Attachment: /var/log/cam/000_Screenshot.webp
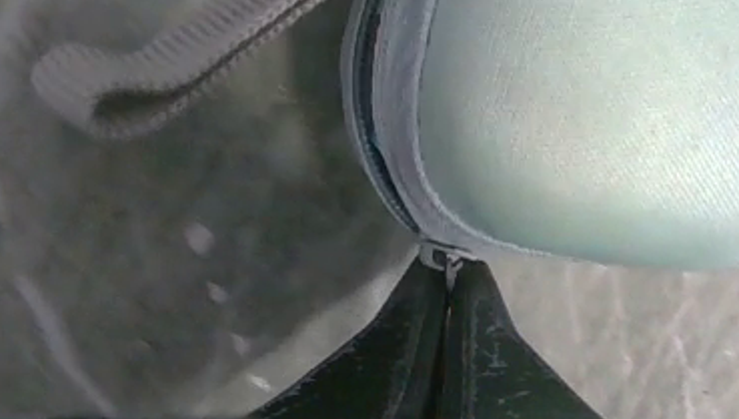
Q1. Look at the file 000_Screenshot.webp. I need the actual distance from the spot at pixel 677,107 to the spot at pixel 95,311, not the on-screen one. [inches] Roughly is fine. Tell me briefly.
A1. It's about 3 inches.

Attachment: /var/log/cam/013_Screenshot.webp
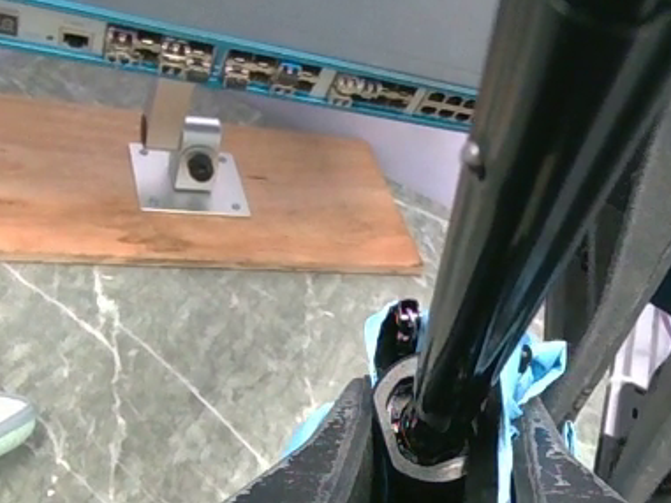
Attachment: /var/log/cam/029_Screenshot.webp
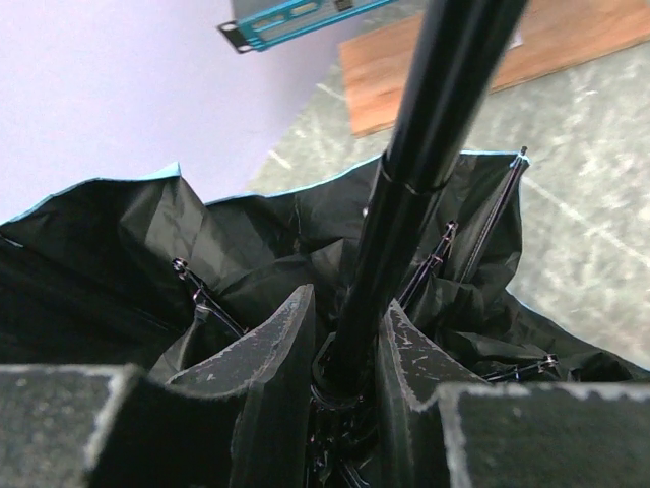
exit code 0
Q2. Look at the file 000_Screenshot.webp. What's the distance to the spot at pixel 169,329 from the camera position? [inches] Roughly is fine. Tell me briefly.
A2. The depth is 5 inches.

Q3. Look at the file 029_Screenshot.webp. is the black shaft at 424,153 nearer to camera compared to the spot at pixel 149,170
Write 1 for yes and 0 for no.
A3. 1

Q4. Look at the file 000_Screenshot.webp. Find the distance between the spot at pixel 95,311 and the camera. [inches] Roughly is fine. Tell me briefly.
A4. The camera is 5 inches from the spot at pixel 95,311.

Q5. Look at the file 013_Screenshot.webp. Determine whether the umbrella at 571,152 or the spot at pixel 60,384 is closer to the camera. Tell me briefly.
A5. The umbrella at 571,152 is closer to the camera.

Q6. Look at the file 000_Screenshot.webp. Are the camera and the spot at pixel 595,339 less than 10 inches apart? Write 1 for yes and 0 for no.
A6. 1

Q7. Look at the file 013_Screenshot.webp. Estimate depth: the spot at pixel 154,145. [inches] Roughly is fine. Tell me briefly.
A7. Estimated at 29 inches.

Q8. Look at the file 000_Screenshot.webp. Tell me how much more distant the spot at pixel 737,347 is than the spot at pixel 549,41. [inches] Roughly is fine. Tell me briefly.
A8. I'd say 6 inches.

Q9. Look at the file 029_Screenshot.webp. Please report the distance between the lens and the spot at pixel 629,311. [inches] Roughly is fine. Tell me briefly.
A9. Somewhere near 16 inches.

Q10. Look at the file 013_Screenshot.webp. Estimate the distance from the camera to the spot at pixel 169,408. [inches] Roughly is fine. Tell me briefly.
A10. 23 inches.

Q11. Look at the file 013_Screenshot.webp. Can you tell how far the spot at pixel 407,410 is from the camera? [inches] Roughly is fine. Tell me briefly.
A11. It's 5 inches away.

